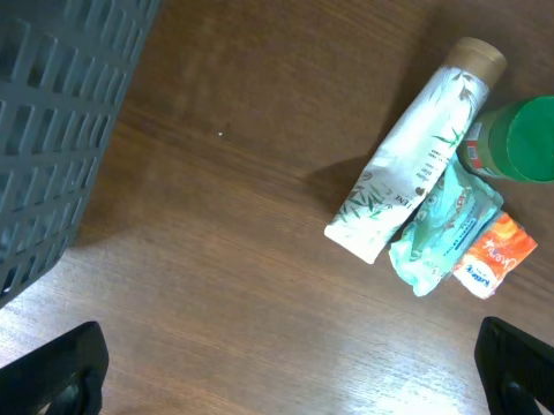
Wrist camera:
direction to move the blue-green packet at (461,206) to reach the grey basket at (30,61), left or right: left
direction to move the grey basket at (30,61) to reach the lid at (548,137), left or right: right
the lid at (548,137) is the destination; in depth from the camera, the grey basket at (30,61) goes farther
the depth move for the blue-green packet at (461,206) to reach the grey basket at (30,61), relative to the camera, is closer
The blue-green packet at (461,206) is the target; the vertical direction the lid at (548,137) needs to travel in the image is down.
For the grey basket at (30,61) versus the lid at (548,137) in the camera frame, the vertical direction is up.
